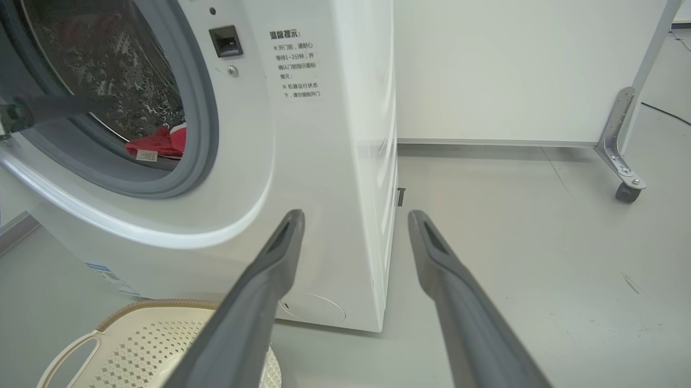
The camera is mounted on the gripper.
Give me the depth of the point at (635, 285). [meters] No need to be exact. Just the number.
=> 0.44
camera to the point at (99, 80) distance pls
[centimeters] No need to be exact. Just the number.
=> 45
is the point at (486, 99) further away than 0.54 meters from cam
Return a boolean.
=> true
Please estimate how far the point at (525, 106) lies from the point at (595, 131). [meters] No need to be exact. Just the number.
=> 0.20
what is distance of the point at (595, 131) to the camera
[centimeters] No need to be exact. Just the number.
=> 66
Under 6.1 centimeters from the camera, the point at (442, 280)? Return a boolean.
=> false
